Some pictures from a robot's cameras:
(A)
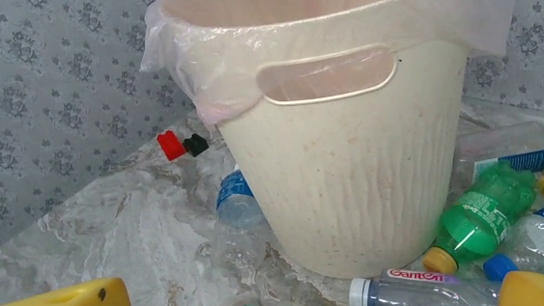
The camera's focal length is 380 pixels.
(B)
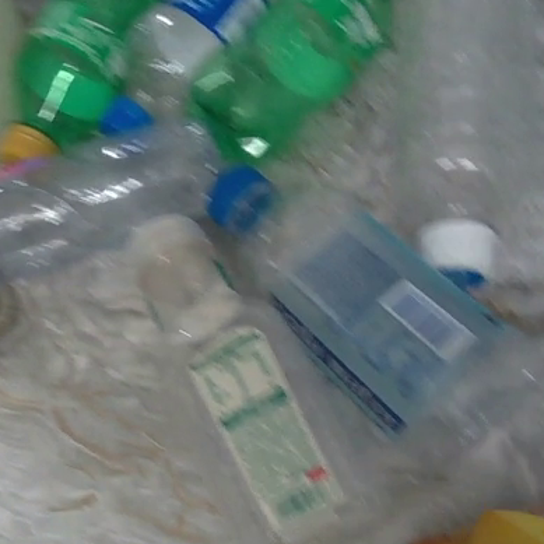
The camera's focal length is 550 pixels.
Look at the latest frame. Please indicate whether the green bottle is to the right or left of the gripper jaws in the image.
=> left
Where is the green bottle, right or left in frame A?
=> right
